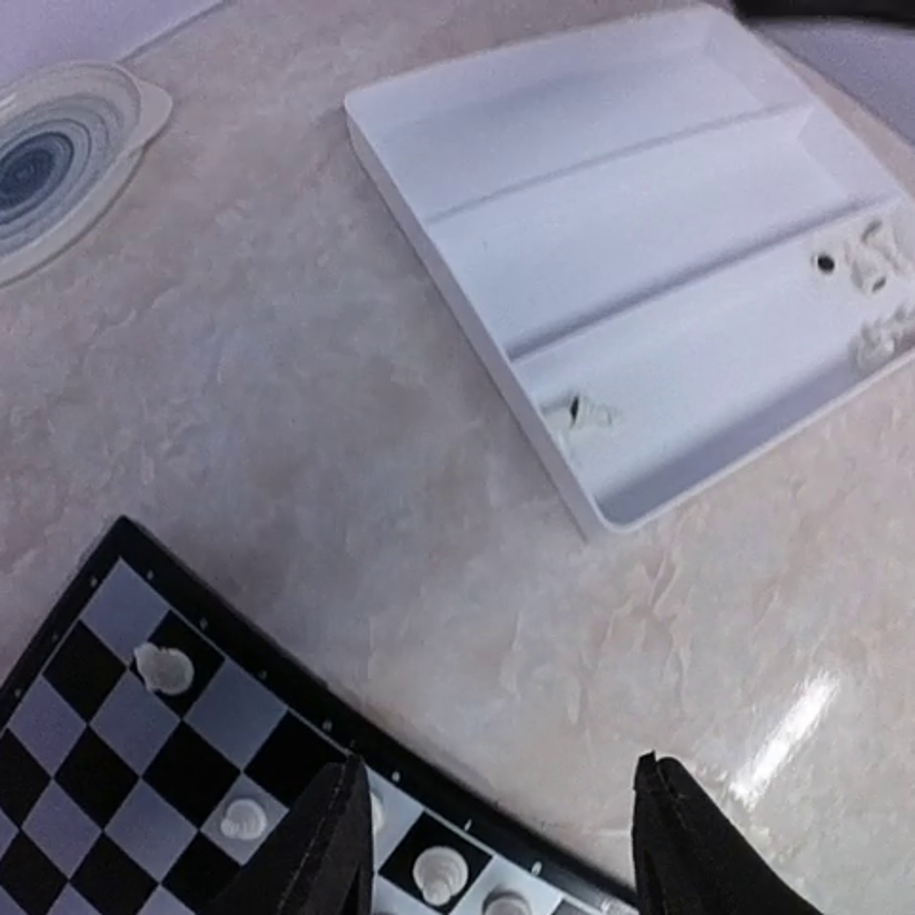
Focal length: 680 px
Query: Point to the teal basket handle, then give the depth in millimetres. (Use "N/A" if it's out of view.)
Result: N/A
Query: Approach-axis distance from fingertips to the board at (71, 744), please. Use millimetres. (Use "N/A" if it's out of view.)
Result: 87 mm.
